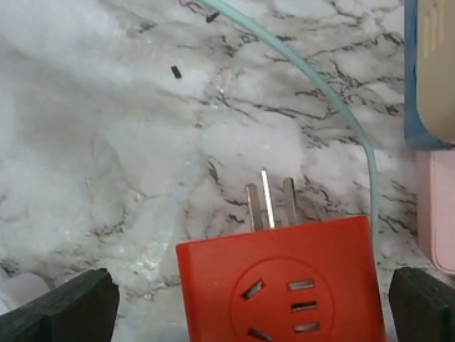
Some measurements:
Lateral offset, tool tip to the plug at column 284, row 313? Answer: 0.4 inches right
